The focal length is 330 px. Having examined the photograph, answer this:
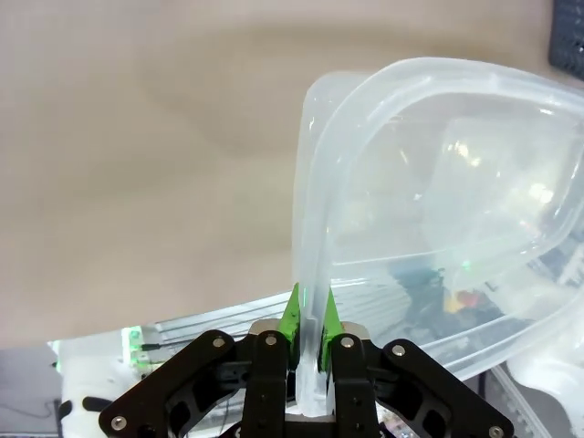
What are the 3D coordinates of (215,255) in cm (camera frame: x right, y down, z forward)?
(-8.0, 3.4, 34.0)

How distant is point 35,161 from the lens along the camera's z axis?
0.711ft

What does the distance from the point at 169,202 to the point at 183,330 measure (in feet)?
1.277

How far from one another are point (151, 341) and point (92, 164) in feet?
1.372

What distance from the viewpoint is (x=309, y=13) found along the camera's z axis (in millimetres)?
231

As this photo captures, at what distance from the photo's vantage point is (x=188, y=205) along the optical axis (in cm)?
29.5

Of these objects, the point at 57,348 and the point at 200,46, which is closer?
the point at 200,46

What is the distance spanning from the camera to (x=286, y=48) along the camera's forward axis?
0.243 m

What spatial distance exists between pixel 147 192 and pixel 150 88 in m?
0.092

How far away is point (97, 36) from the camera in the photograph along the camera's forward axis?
7.36 inches

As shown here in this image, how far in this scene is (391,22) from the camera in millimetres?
254

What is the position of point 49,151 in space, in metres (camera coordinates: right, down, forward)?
(-0.202, -0.060, 0.219)

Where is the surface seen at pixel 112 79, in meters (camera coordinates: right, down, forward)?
(-0.137, -0.110, 0.210)

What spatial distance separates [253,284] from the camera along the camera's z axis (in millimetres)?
382

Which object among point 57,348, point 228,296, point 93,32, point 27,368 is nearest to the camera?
point 93,32

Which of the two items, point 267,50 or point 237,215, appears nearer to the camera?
point 267,50

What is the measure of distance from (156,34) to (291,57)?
0.110 meters

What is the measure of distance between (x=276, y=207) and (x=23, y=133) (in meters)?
0.251

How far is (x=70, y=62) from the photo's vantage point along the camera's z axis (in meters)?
0.189

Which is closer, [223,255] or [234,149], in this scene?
[234,149]

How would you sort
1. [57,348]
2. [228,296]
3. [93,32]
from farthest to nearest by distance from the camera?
[57,348] > [228,296] > [93,32]

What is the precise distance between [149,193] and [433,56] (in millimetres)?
308

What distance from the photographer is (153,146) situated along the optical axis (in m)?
0.253
